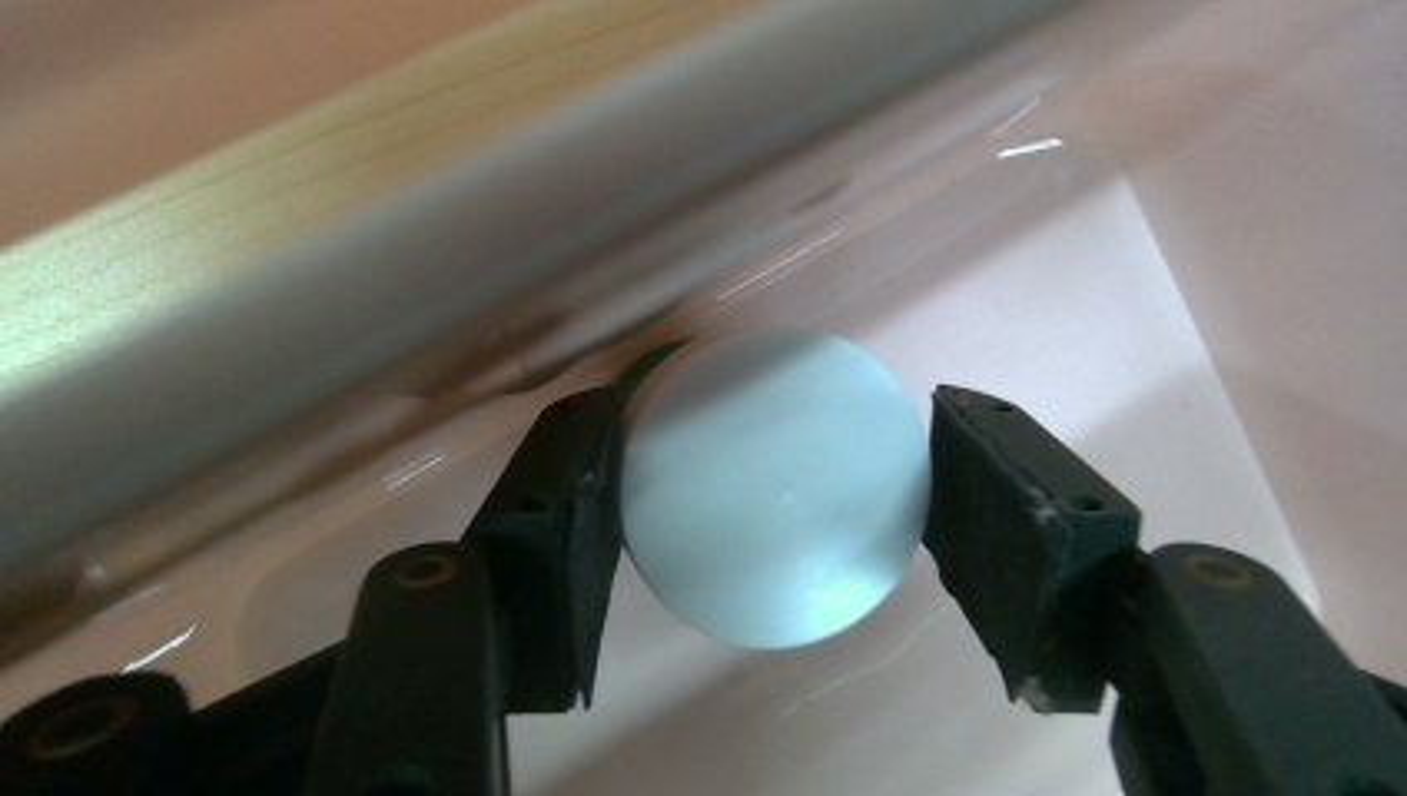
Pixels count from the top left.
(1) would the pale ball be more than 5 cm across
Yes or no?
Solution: no
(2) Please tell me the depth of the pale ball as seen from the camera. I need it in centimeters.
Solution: ~7.2 cm
